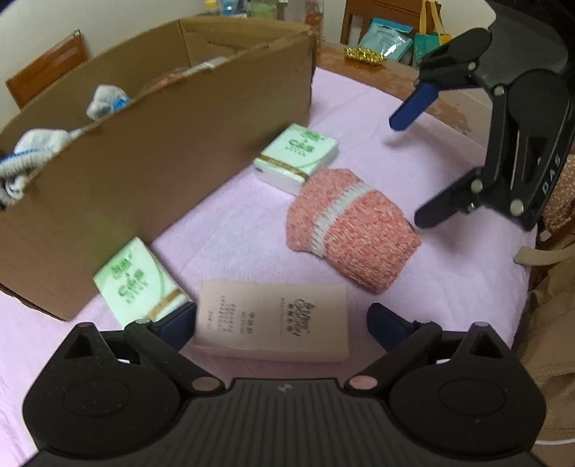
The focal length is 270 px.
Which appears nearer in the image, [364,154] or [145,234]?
[145,234]

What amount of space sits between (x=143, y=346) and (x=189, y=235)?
11.8 cm

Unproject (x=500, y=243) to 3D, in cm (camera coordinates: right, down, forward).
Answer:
(18.6, 0.1, 17.5)

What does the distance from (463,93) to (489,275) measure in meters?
0.347

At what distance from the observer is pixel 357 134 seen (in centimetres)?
23.9

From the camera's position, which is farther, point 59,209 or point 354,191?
point 354,191

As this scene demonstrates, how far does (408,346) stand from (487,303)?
5.17 inches

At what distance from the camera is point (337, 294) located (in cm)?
13.1

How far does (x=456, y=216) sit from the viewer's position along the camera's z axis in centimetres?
18.9

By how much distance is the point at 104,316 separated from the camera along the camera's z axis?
0.497ft

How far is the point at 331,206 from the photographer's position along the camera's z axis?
15.6 cm

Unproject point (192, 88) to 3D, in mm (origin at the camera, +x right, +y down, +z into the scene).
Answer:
(-50, -85, 124)

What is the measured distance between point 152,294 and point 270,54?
0.170 metres

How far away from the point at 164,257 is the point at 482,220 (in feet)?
0.851

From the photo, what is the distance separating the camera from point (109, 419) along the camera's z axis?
0.039m

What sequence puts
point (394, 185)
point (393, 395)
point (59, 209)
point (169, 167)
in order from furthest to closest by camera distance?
1. point (394, 185)
2. point (169, 167)
3. point (59, 209)
4. point (393, 395)

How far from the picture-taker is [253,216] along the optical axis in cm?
19.2

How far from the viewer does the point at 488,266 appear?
0.539 feet

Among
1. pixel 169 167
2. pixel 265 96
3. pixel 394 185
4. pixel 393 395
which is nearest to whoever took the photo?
pixel 393 395

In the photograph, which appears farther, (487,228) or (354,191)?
(487,228)

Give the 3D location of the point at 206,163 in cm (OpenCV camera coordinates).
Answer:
(-5.4, -5.5, 17.5)

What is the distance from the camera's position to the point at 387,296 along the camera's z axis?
157 mm

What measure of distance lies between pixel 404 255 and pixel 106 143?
168 millimetres
